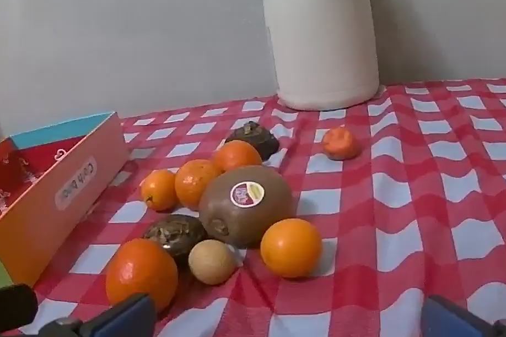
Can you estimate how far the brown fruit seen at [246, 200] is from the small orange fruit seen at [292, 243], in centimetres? 4.1 cm
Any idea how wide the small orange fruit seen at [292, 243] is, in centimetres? 3.1 cm
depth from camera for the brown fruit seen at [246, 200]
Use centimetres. 22.8 cm
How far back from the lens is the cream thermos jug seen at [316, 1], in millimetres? 389 mm
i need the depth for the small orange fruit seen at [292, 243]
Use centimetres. 20.4 cm
